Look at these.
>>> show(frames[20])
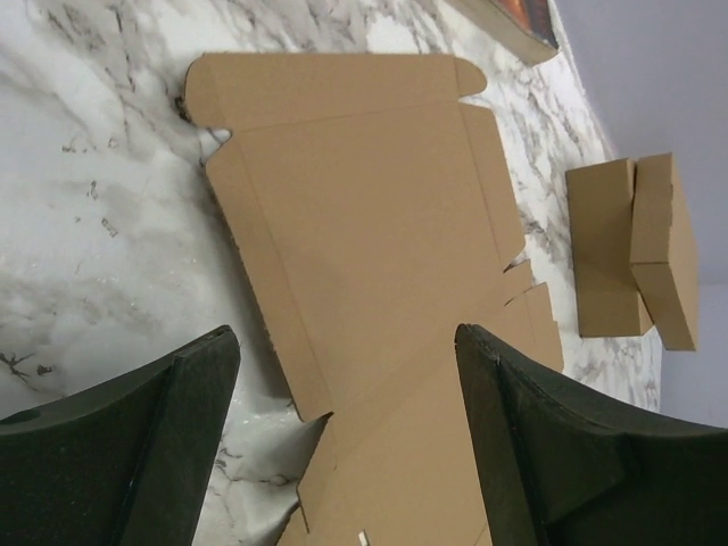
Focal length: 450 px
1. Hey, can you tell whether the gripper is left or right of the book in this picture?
left
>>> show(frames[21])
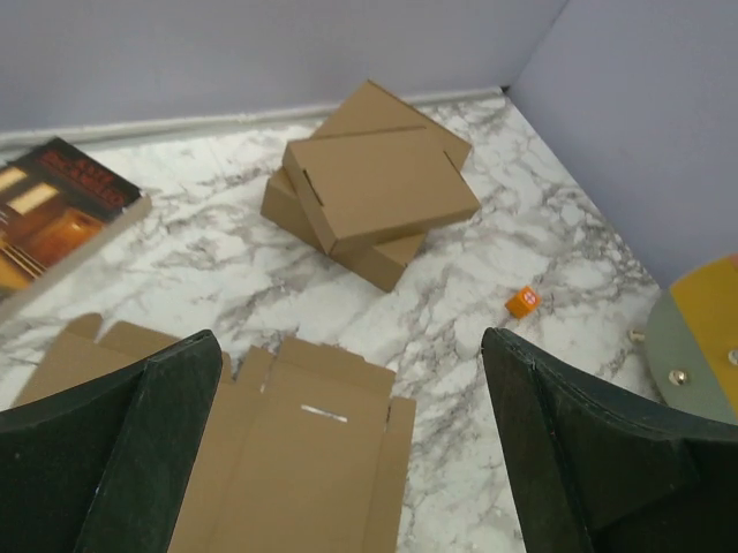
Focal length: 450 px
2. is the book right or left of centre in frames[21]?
left
